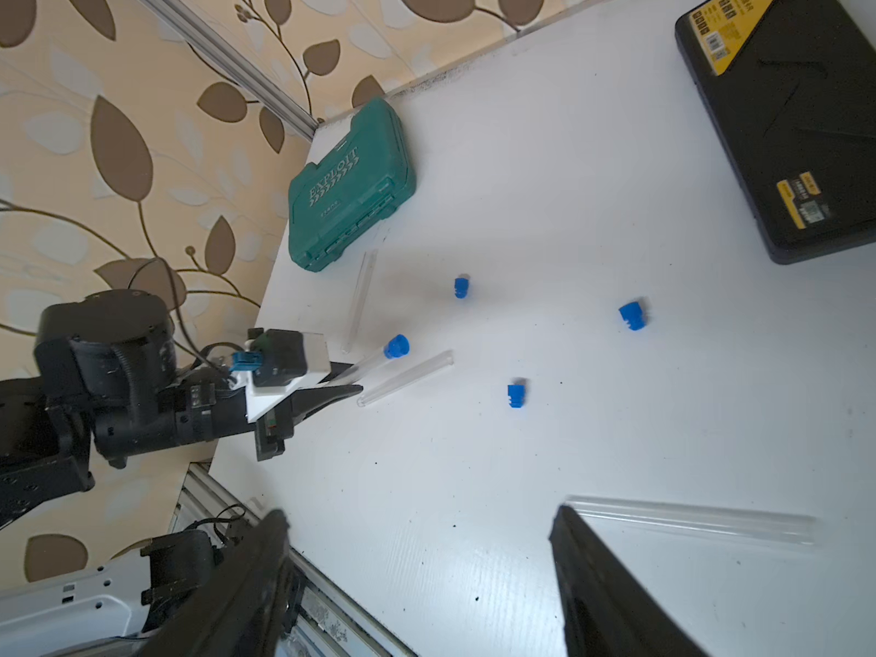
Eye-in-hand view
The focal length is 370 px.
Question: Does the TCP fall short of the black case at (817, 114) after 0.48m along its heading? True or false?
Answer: false

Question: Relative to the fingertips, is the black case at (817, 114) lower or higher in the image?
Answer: In the image, the black case at (817, 114) appears higher than the fingertips.

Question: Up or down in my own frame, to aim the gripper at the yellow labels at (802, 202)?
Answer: In the tool frame, pointing straight at the yellow labels at (802, 202) requires the gripper to move up.

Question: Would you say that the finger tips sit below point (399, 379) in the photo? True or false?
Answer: True.

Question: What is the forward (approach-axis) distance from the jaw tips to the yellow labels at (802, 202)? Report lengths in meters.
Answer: Moving straight along its axis, the tool tip reaches the level of the yellow labels at (802, 202) after 0.206m.

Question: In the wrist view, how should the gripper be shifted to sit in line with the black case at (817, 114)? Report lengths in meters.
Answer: Lining up the fingers on the black case at (817, 114) means moving them 0.294m right and 0.095m up.

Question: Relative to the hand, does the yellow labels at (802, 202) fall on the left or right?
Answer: Horizontally, the yellow labels at (802, 202) are offset from the gripper to the right.

